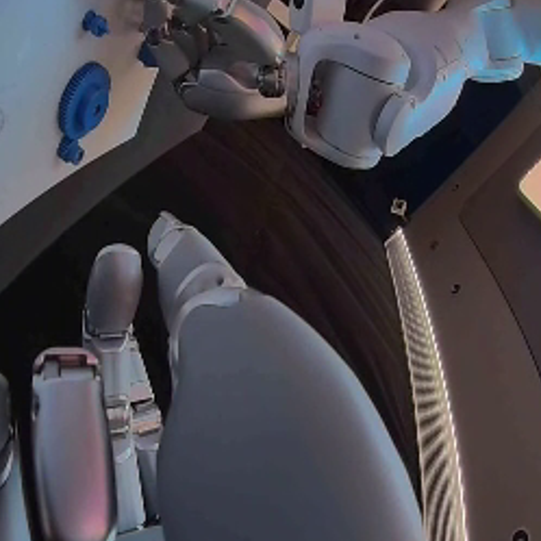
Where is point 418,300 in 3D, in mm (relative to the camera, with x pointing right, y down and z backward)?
(1102, 134, -2097)

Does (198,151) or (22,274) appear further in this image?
(198,151)

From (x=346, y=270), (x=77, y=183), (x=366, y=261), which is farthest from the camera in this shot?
(x=366, y=261)

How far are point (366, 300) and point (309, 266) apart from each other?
0.531 meters

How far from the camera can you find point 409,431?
1.420 meters

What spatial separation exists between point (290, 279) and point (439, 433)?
3.236 feet

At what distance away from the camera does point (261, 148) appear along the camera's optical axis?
1.999 m

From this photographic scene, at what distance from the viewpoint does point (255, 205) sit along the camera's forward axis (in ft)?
4.809

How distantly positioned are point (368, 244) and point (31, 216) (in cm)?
255.1

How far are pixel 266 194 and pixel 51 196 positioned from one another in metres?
1.407

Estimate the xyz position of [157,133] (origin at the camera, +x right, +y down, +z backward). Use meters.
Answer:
(-0.183, -0.198, -0.473)

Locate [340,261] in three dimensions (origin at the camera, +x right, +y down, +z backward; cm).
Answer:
(43.1, -5.1, -184.6)

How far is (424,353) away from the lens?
172.6 cm

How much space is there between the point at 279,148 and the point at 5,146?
2.252 m

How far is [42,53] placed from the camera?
14.2 cm

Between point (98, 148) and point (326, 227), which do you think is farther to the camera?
point (326, 227)

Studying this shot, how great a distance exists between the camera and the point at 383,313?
1947 mm

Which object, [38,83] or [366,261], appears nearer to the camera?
[38,83]

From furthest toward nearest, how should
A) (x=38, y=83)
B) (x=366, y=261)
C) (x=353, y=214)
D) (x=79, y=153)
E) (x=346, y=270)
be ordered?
1. (x=353, y=214)
2. (x=366, y=261)
3. (x=346, y=270)
4. (x=79, y=153)
5. (x=38, y=83)

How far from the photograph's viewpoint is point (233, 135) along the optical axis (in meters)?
1.807

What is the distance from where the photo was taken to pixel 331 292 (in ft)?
5.069

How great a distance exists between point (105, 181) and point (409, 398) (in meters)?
1.766

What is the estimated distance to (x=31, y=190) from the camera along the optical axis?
20.5cm
